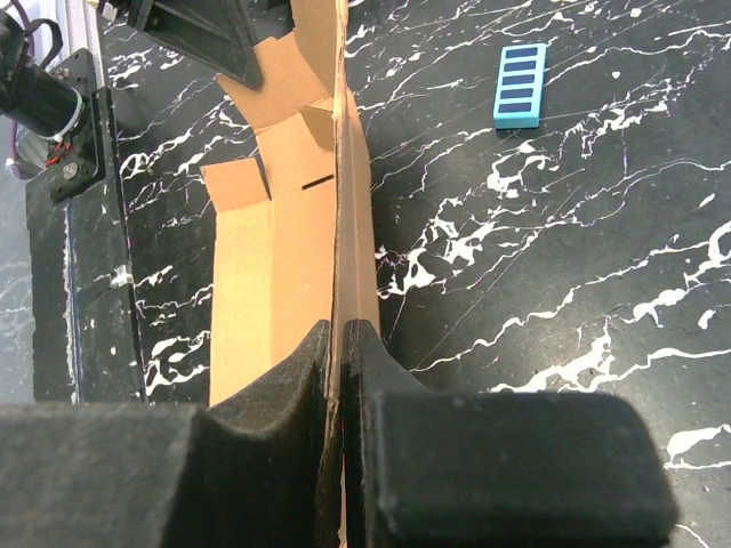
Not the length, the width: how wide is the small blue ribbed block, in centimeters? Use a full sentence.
To fit around the small blue ribbed block, the fingers should spread 3.0 cm.

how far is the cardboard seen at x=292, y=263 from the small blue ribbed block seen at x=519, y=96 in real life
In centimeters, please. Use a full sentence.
As the crow flies, the small blue ribbed block seen at x=519, y=96 to the cardboard seen at x=292, y=263 is 18.9 cm.

